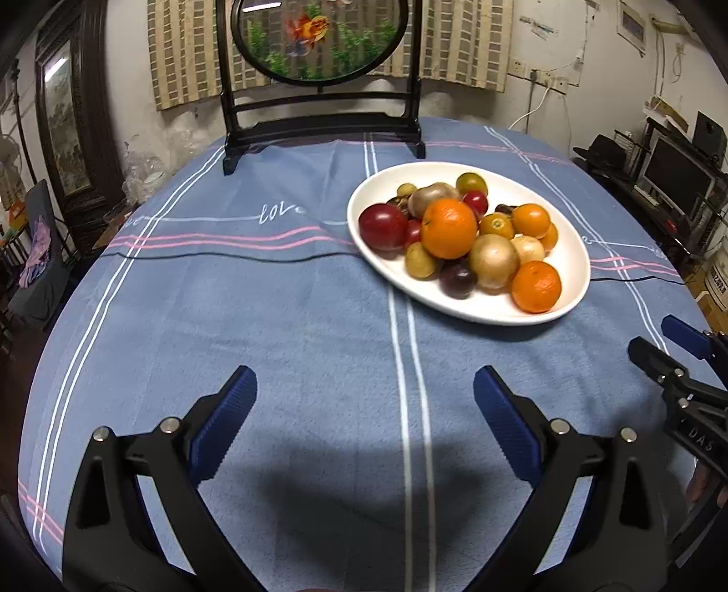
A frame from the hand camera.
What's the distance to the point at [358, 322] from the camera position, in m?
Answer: 0.209 m.
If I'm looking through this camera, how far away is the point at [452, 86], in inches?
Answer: 34.5 in.
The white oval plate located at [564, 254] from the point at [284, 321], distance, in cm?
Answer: 28.9 cm.
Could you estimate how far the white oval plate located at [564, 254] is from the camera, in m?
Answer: 0.246 m.
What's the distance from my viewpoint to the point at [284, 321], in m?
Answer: 0.208 m.
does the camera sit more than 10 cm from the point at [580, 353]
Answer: Yes.
